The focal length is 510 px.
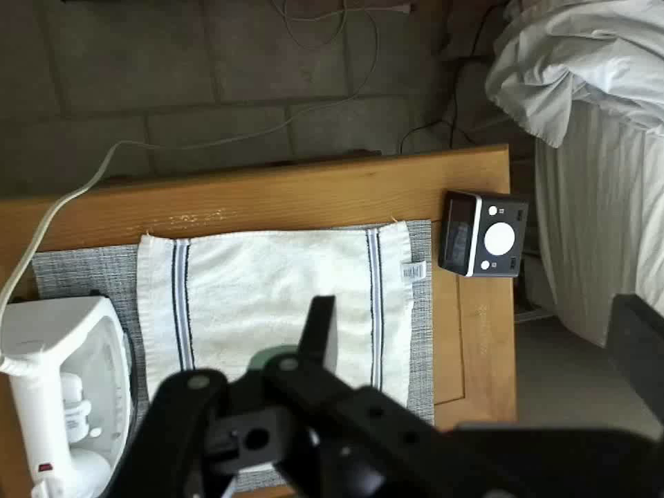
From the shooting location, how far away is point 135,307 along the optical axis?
1.940 feet

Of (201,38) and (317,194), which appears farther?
(201,38)

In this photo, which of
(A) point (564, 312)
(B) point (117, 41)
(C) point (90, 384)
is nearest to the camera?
(C) point (90, 384)

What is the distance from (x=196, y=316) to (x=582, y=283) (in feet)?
2.31

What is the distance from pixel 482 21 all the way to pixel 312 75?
403 mm

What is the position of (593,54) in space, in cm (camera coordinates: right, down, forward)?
(35.9, -26.8, 67.0)

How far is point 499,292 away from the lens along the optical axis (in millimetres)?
682

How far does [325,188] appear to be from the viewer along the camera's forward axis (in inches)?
23.83

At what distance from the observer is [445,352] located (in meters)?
0.69

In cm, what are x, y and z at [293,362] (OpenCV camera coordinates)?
(-0.9, 2.6, 11.7)

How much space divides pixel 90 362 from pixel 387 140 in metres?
0.90

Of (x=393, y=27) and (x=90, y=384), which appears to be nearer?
(x=90, y=384)

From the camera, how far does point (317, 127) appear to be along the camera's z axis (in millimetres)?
1226

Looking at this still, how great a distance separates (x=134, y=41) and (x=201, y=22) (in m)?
0.14

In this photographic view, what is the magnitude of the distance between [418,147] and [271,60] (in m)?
0.41

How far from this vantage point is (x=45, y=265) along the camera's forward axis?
56.7 cm

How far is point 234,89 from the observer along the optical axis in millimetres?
1171

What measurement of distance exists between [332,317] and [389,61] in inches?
46.42

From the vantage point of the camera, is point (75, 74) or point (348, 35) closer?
point (75, 74)

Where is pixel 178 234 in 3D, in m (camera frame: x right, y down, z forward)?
(-0.170, -0.016, 0.588)

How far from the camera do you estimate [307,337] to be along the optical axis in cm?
13.2

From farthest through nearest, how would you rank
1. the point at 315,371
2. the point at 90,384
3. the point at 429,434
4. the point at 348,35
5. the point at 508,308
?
the point at 348,35 → the point at 508,308 → the point at 90,384 → the point at 315,371 → the point at 429,434

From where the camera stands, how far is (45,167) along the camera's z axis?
114.3cm
